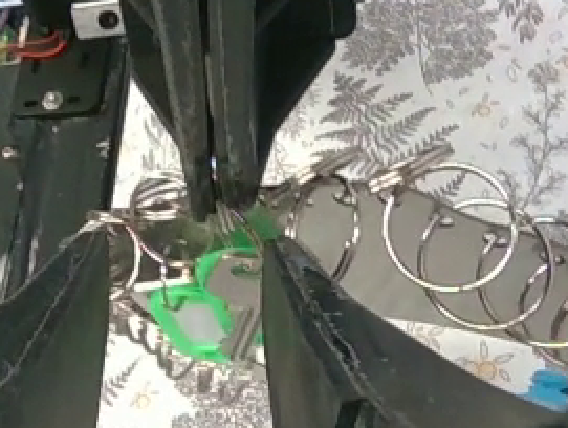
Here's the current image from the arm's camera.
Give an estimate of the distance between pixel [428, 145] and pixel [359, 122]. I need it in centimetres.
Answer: 4.7 centimetres
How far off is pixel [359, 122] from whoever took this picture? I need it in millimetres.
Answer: 540 millimetres
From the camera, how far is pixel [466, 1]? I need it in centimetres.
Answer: 56.6 centimetres
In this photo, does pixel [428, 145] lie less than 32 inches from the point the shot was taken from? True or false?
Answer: True
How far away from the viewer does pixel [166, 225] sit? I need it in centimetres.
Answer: 16.8 centimetres
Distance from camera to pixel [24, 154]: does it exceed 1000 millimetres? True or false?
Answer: False
